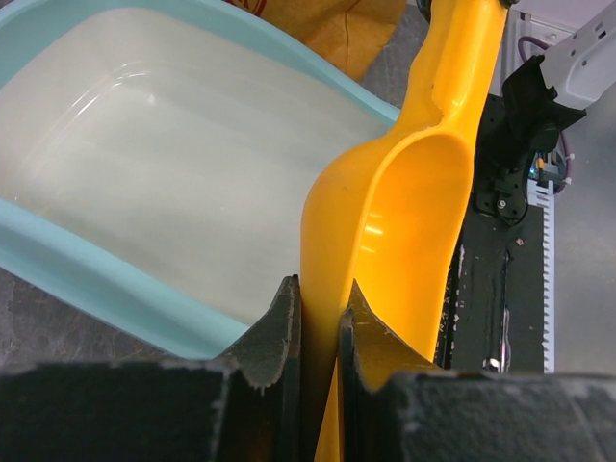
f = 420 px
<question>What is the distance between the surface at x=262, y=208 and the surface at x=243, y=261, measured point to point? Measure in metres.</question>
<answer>0.069</answer>
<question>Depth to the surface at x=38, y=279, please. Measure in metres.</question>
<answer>0.352</answer>
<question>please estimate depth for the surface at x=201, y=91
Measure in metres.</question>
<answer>0.552</answer>
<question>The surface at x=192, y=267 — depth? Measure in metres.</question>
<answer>0.469</answer>
